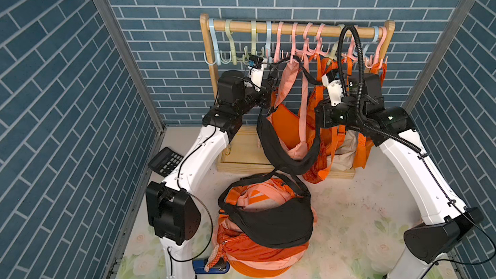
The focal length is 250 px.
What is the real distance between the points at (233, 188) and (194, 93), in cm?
49.0
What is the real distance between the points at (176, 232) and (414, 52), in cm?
104.2
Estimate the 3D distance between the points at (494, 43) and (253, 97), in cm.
72.9
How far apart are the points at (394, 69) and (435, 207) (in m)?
0.756
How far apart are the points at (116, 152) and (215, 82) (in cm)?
45.8
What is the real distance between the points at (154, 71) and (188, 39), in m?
0.219
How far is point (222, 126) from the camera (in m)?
0.599
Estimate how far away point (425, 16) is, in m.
0.876
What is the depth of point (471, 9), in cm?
82.7
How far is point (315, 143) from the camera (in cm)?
80.8
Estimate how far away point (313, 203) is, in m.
0.969
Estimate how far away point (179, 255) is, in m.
0.563
